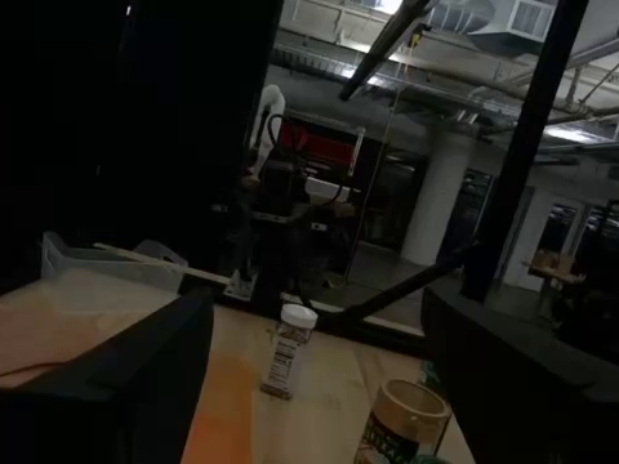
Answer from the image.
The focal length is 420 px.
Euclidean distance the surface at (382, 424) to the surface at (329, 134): 461 cm
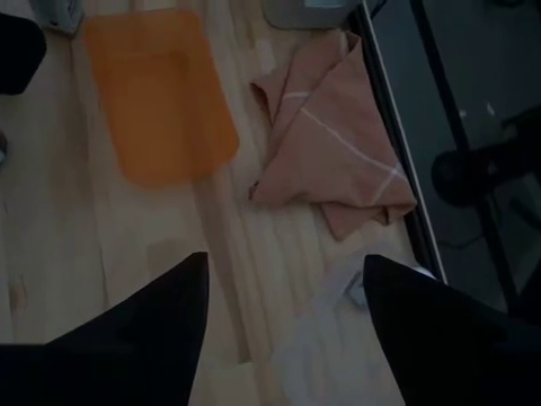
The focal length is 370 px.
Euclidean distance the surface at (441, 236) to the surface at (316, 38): 125 cm
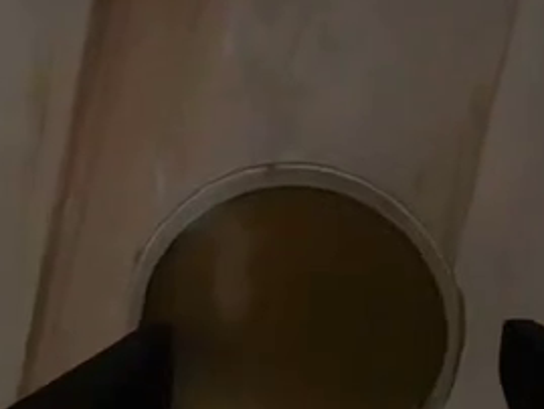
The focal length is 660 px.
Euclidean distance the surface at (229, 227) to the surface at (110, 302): 13 cm
